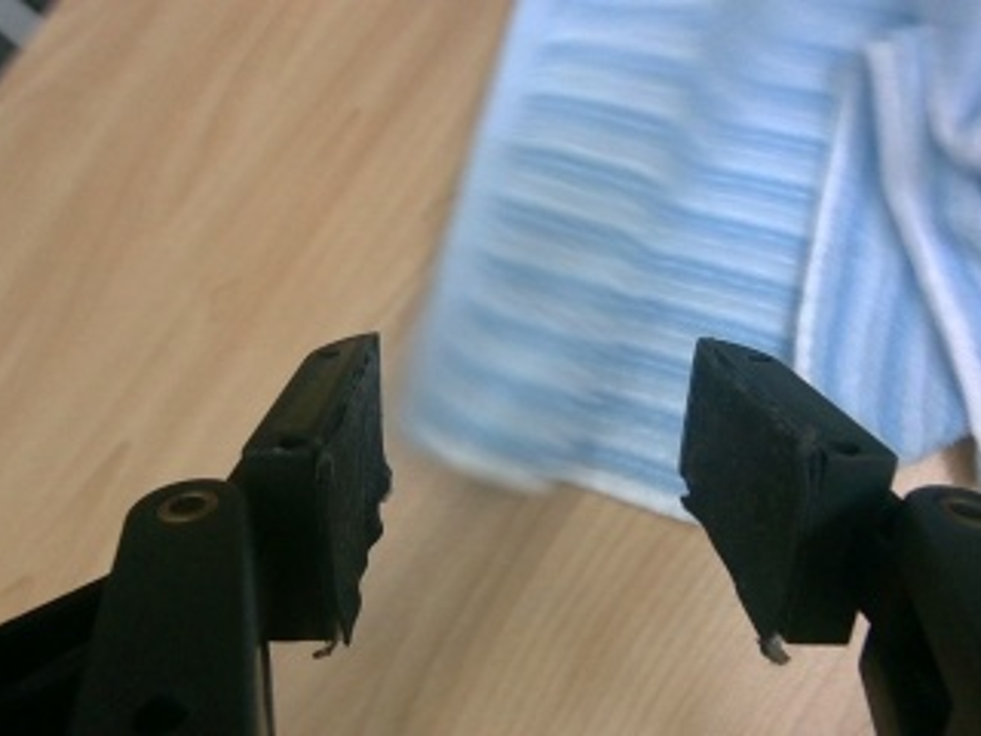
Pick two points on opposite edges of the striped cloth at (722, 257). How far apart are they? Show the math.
Actual size ≈ 16.6 cm
Opposite edges: (442, 257), (908, 257)
Size in pixels = 908 - 442 = 466 px
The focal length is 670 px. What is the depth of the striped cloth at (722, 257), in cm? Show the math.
Distance = focal length × actual size / size in pixels = 670 × 16.6 / 466 = 23.9 cm
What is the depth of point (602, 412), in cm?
24.0
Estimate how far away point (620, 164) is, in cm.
25.4
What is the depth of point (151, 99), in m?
0.31
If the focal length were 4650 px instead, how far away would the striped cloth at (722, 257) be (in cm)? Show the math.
Distance = focal length × actual size / size in pixels = 4650 × 16.6 / 466 = 165.6 cm
